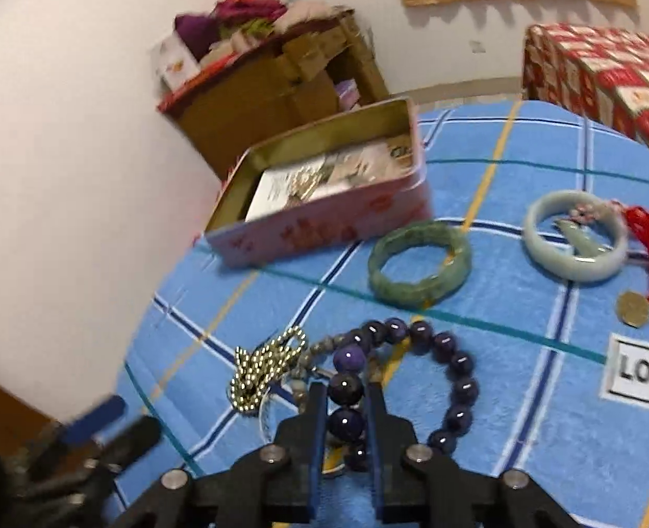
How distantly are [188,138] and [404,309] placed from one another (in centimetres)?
142.1

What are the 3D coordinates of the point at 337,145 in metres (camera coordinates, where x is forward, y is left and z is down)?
(0.352, -0.013, -0.138)

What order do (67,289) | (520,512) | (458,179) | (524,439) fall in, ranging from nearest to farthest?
(520,512) < (524,439) < (458,179) < (67,289)

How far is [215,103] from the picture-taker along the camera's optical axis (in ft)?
3.63

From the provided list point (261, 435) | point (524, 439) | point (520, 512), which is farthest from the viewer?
point (261, 435)

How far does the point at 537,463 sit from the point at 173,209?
4.550 ft

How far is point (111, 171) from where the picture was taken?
0.98 m

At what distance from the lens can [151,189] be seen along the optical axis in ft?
3.74

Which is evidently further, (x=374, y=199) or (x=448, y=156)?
(x=448, y=156)

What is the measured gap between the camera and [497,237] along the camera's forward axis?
187 millimetres

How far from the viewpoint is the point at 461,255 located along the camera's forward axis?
0.17 meters

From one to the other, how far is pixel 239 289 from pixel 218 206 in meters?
0.09

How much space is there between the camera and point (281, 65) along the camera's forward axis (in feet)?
3.11

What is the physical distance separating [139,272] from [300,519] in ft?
4.06

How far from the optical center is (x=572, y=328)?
12.4 centimetres

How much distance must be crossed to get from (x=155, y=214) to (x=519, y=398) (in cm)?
131.9

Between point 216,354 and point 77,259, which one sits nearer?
point 216,354

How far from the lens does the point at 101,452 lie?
0.355 feet

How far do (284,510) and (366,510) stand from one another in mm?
87

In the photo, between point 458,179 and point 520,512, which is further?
point 458,179

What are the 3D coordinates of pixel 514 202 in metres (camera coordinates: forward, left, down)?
(0.197, -0.134, -0.049)

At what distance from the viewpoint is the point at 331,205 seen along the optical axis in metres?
0.23

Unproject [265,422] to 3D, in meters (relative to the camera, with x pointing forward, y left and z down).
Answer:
(0.170, 0.036, 0.093)
